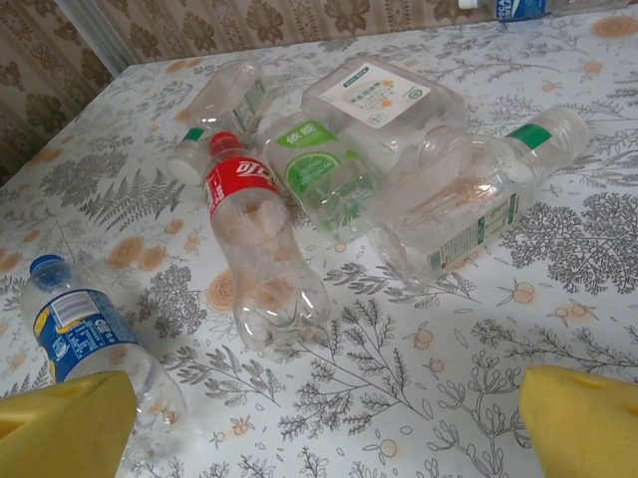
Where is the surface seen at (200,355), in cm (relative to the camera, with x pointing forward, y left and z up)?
(29.2, 9.1, -8.8)

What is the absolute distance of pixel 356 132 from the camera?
31.7cm

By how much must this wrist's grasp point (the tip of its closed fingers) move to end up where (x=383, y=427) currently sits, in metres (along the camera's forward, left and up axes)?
(0.129, -0.034, -0.073)

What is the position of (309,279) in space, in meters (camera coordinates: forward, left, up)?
(0.247, 0.008, -0.026)

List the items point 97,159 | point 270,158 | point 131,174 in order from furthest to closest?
point 97,159 → point 131,174 → point 270,158

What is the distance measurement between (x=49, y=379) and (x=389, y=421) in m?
0.286

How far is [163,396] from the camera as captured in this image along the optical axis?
0.811 feet

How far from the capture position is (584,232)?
0.839ft

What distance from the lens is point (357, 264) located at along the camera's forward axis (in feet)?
0.979

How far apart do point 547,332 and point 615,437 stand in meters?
0.182

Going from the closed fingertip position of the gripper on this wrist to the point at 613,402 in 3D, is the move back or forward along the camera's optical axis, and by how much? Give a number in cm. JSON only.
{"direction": "back", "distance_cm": 2.3}

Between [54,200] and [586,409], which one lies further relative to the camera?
[54,200]

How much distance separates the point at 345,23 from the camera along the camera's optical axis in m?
0.553

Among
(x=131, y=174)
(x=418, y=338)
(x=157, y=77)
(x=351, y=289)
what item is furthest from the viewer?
(x=157, y=77)

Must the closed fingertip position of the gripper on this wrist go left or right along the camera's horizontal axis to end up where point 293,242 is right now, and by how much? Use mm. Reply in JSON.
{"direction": "left", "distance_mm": 21}

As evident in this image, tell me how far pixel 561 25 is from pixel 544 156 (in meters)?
0.244

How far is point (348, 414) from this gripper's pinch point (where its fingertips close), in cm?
15.7

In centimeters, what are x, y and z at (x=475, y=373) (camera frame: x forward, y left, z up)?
(22.4, -8.9, -7.9)

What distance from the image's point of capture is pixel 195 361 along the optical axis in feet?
0.949

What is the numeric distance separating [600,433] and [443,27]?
0.503 meters

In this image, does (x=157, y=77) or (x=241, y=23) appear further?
(x=157, y=77)

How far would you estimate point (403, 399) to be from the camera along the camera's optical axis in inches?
8.98

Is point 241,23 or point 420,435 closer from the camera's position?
point 420,435

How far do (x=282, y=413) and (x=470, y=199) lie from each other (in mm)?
178

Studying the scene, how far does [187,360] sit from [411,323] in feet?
0.551

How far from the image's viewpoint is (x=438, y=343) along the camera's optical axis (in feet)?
0.794

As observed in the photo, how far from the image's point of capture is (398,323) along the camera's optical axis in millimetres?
259
